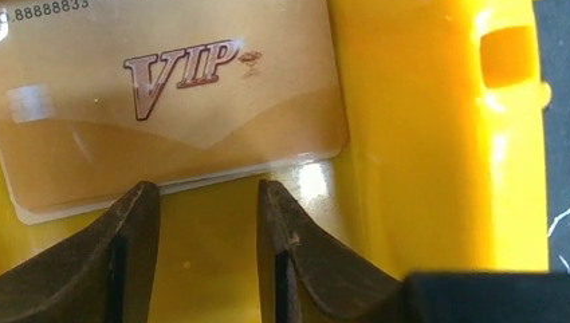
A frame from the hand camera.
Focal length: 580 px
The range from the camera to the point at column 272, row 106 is 5.7 in.
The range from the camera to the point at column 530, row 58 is 3.6 in.
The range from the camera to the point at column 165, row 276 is 6.2 in.
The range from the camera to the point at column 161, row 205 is 5.9 in.
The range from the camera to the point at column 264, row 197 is 5.3 in.
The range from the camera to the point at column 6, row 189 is 5.7 in.
